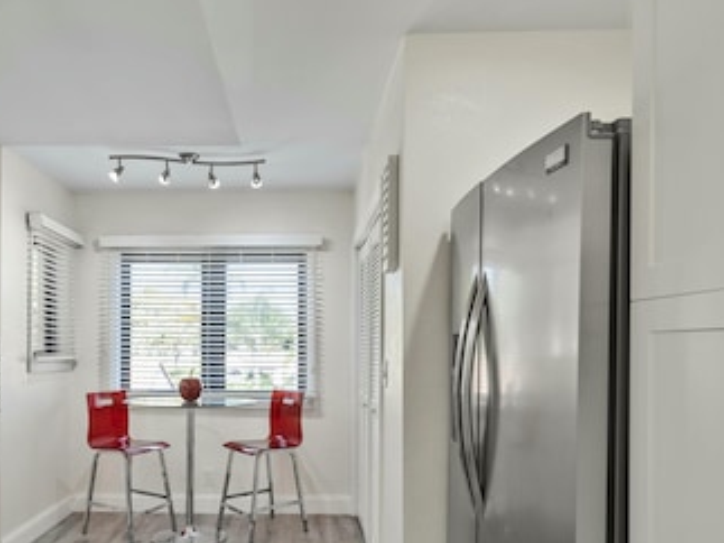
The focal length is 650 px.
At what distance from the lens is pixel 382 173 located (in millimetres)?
3110

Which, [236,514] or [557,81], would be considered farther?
[236,514]

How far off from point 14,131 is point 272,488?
2956 millimetres

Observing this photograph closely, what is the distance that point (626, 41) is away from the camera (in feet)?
8.82

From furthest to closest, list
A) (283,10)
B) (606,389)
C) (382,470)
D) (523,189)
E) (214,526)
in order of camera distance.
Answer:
(214,526)
(382,470)
(283,10)
(523,189)
(606,389)

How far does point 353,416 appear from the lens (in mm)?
4826

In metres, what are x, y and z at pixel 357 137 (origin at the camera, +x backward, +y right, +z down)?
(-3.82, -0.04, -0.74)

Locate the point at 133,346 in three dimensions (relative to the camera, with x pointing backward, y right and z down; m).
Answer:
(-4.92, -1.80, 0.59)

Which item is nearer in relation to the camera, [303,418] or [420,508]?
[420,508]

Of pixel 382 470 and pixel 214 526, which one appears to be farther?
pixel 214 526

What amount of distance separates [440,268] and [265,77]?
116cm

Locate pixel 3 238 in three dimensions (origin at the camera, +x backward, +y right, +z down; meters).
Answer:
(-3.67, -2.12, -0.19)

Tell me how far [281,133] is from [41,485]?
279 centimetres

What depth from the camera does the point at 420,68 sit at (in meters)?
2.61

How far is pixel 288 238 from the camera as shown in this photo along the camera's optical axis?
5.00 metres

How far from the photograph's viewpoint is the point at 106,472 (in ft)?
15.3

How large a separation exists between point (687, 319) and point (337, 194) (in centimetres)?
409

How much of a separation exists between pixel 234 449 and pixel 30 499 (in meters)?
1.35

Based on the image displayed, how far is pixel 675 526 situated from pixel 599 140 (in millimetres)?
780

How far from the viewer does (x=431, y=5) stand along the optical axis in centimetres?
244

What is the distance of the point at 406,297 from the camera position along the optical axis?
101 inches

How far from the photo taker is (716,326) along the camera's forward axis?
1102mm

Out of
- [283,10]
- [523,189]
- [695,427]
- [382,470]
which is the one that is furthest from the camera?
[382,470]
